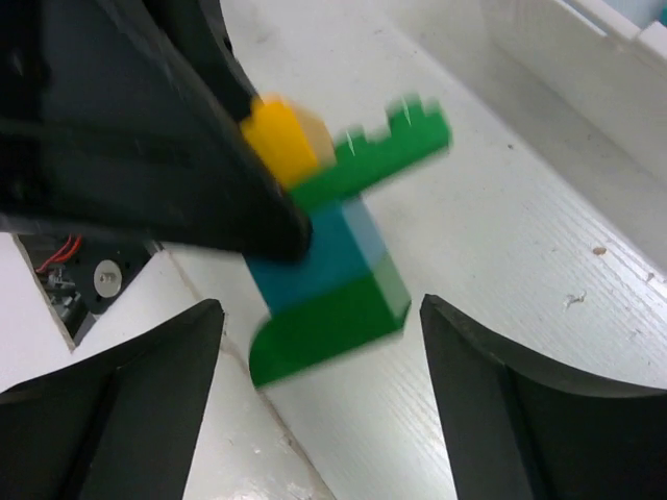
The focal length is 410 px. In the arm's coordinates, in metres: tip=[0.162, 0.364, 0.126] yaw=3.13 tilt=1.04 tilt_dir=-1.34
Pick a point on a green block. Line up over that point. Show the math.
Green block: at (367, 309)
Where the gripper would land: (321, 306)
Offset right in the picture: about 0.029 m
Offset up in the picture: about -0.001 m
Picture right, in the arm's axes = (cos(yaw), sin(yaw)) = (cos(3.13), sin(3.13)) = (-1.000, 0.012)
Picture up, in the arm's axes = (-sin(yaw), cos(yaw)) = (-0.012, -1.000)
Move = offset right * picture right + offset up * picture up = 0.029 * (-1.000, 0.012) + (-0.001) * (-0.012, -1.000) = (-0.029, 0.001) m
Goal = tip + move = (0.162, 0.364) + (-0.029, 0.001) = (0.133, 0.365) m
Length of the move = sqrt((-0.029)^2 + 0.001^2) = 0.029 m
Lined up already (within 0.02 m)? 0.029 >= 0.02, so no
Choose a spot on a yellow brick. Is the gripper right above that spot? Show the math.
Yellow brick: at (288, 135)
Where the gripper would land: (321, 306)
Offset right in the picture: about 0.014 m, ignoring height (the point only appears left of the landing spot because of the viewpoint)
Offset up in the picture: about 0.043 m
Picture right, in the arm's axes = (cos(yaw), sin(yaw)) = (cos(3.13), sin(3.13)) = (-1.000, 0.012)
Picture up, in the arm's axes = (-sin(yaw), cos(yaw)) = (-0.012, -1.000)
Move = offset right * picture right + offset up * picture up = 0.014 * (-1.000, 0.012) + 0.043 * (-0.012, -1.000) = (-0.015, -0.043) m
Goal = tip + move = (0.162, 0.364) + (-0.015, -0.043) = (0.147, 0.321) m
Length of the move = sqrt((-0.015)^2 + (-0.043)^2) = 0.046 m
Lined up (within 0.02 m)? 0.046 >= 0.02, so no
